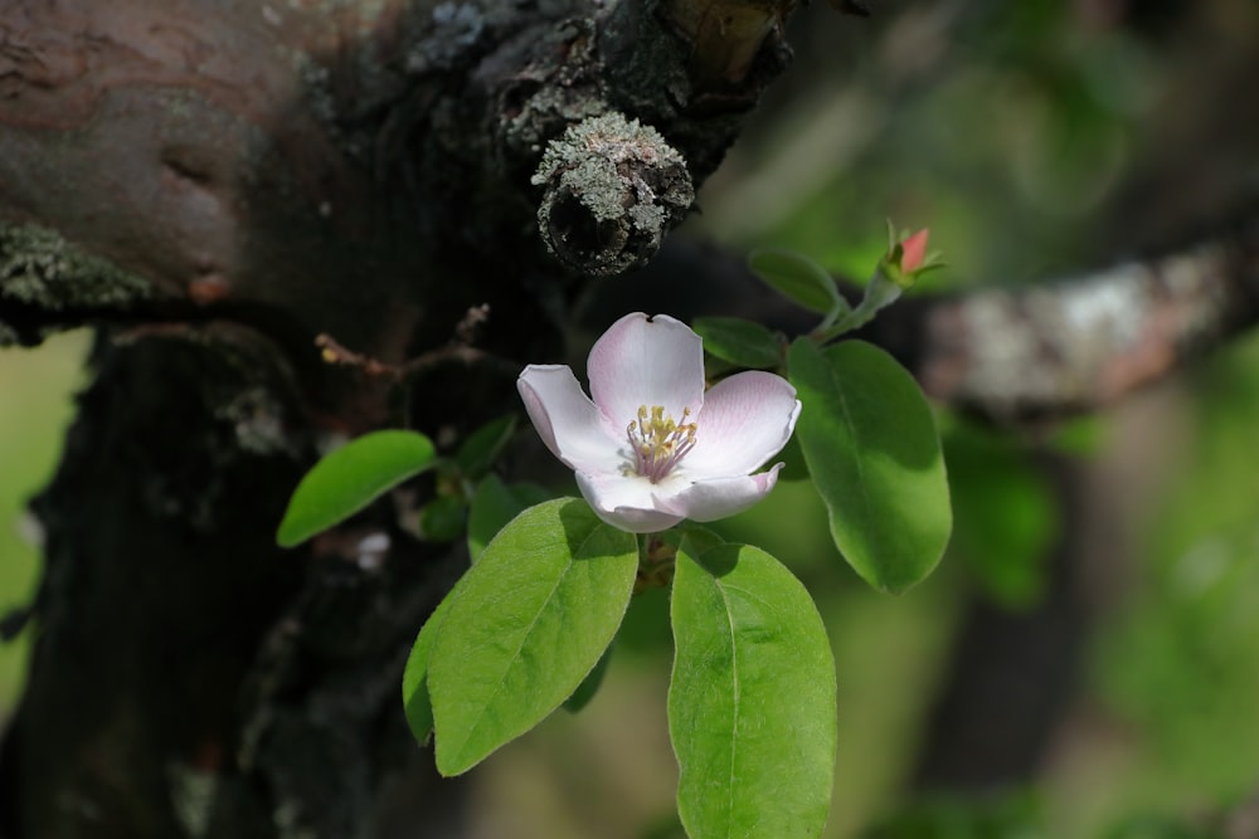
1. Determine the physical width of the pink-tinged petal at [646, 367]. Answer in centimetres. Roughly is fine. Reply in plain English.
The breadth of the pink-tinged petal at [646, 367] is about 2 cm.
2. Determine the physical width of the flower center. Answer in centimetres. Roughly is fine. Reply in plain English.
The breadth of the flower center is about 1 cm.
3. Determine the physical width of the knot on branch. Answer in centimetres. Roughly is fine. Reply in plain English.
The breadth of the knot on branch is about 3 cm.
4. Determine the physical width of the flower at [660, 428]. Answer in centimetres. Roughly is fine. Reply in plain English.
The breadth of the flower at [660, 428] is about 5 cm.
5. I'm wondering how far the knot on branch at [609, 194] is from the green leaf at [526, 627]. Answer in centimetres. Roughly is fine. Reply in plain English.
The real-world distance between the green leaf at [526, 627] and the knot on branch at [609, 194] is approximately 7 cm.
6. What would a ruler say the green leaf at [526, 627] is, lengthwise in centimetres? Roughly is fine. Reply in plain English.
The overall length of the green leaf at [526, 627] works out to 5 cm.
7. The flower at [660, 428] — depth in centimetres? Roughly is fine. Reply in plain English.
From the lens, the flower at [660, 428] is about 32 cm away.
